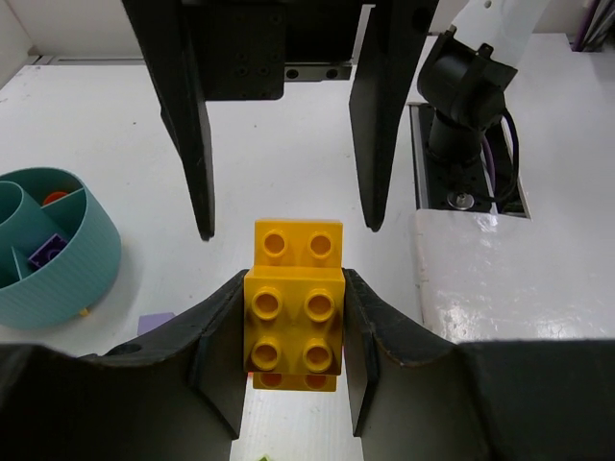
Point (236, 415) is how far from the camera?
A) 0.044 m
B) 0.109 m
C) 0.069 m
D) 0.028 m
B
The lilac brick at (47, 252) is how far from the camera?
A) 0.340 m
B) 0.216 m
A
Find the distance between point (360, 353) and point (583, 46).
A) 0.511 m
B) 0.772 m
B
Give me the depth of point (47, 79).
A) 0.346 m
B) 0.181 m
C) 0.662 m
C
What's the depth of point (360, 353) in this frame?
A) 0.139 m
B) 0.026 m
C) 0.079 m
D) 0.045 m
C
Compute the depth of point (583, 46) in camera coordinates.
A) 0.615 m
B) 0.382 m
A
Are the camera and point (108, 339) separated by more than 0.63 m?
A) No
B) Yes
A
